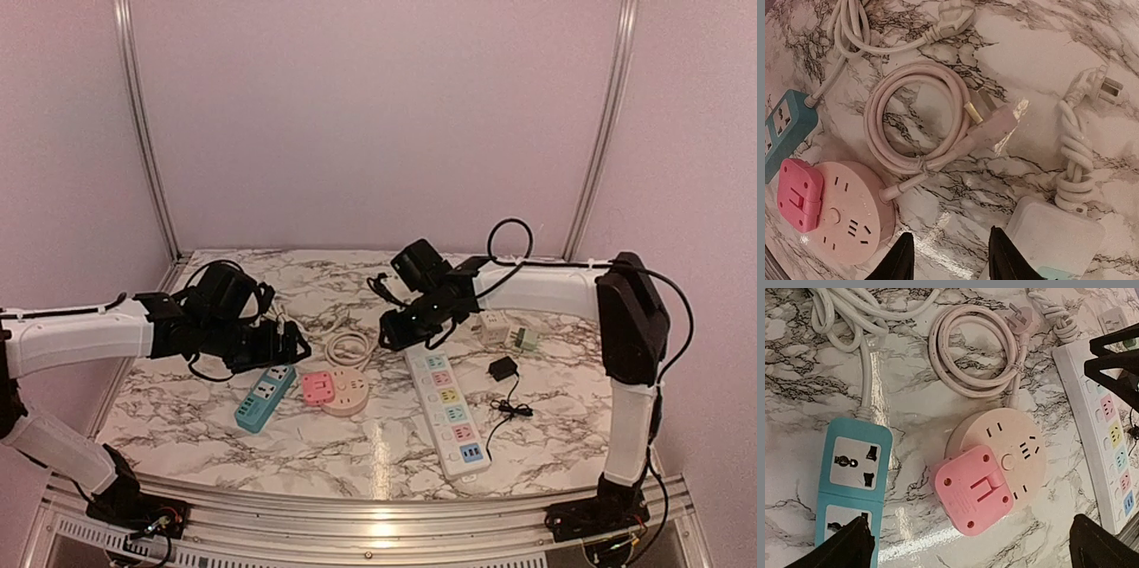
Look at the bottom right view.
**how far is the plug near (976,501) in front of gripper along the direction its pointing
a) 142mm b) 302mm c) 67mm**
c)

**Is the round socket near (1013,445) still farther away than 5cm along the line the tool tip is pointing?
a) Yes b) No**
a)

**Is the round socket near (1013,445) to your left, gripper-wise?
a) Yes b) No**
b)

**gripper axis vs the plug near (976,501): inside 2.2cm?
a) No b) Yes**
a)

